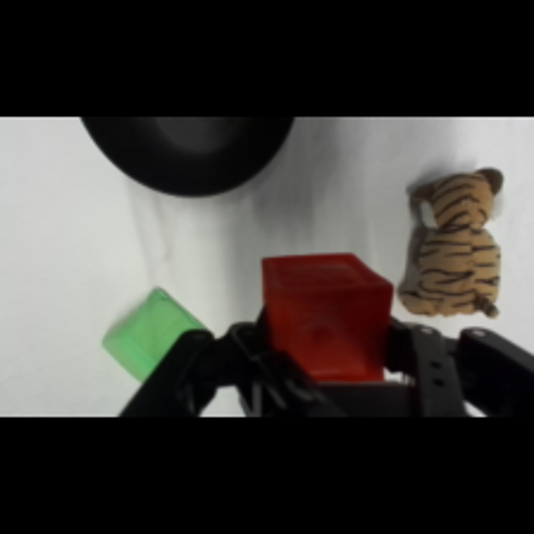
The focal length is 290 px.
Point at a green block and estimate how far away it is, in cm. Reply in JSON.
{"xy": [146, 337], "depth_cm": 30.6}
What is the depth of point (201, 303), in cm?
33.4
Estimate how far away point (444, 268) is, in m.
0.266
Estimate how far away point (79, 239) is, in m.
0.312
